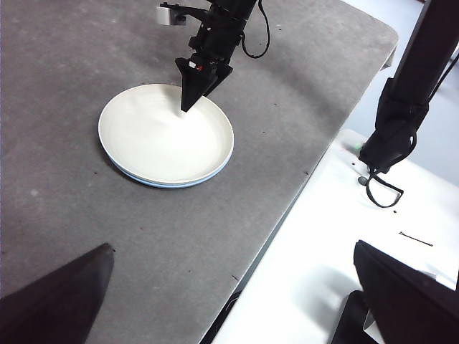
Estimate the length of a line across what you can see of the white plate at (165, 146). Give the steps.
Physical size ~ 20.2 cm
Opposite edges: (102, 111), (226, 161)
Size in the image = sqrt((226 - 102)**2 + (161 - 111)**2) = 134 px
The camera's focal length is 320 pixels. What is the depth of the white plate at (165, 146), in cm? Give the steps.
Distance from the camera = focal length * physical size / size in the image = 320 * 20.2 / 134 = 48.2 cm
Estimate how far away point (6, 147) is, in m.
0.47
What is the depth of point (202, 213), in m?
0.47
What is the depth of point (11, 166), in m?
0.45
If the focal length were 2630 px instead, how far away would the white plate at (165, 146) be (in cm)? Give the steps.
Distance from the camera = focal length * physical size / size in the image = 2630 * 20.2 / 134 = 396.5 cm
